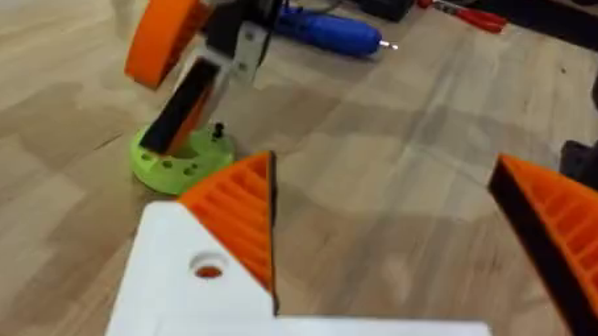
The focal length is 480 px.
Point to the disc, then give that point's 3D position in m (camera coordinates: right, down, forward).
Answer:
[181,162], at (-0.098, -0.004, 0.391)

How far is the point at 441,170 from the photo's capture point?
50.0 centimetres

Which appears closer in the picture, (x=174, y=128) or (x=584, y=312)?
(x=584, y=312)

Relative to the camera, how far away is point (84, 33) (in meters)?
0.568

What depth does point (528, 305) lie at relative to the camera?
15.15 inches

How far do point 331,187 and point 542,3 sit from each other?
0.954m

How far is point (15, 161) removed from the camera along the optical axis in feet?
1.252

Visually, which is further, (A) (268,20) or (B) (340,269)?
(B) (340,269)

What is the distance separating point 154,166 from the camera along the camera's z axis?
38.2cm

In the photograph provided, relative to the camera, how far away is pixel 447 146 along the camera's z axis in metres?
0.536

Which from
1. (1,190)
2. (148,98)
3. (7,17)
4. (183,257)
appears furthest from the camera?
(7,17)

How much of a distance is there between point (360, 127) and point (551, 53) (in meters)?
0.489

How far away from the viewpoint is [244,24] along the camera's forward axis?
32.4cm

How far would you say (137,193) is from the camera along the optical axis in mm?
384

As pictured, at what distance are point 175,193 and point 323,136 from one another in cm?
17.9

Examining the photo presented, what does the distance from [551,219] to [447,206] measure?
294 millimetres

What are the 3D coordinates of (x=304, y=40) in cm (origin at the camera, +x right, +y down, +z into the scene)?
(0.8, -17.6, 65.8)

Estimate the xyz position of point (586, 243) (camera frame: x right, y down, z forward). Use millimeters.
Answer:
(90, 23, 158)
